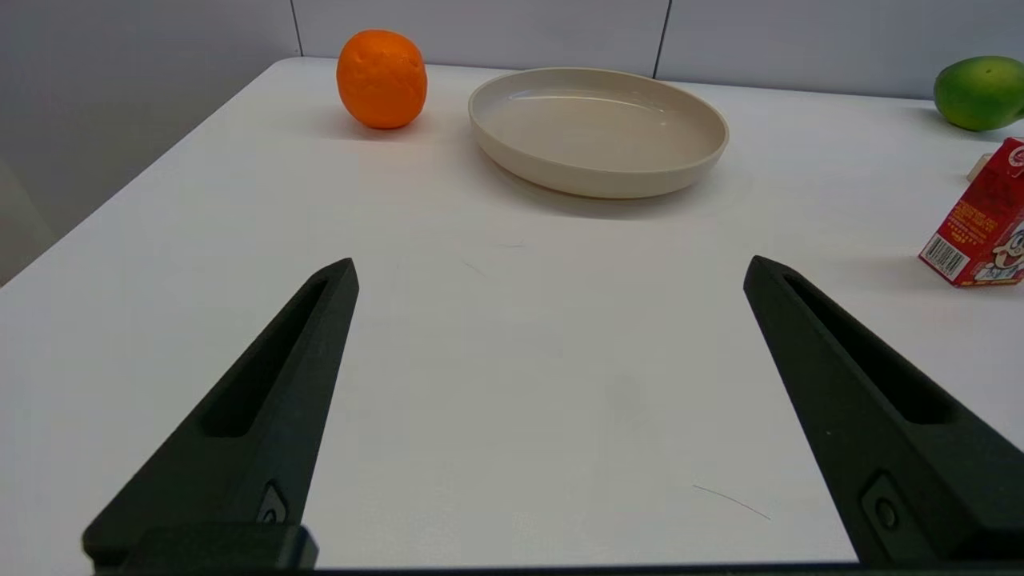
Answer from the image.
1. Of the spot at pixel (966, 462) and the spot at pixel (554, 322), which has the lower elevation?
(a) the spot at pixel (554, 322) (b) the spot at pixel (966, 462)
a
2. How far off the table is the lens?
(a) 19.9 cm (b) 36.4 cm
a
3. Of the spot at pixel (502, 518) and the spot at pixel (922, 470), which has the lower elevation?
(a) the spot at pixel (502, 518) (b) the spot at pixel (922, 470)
a
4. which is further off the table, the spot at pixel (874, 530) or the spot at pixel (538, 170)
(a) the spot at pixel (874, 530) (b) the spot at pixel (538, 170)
a
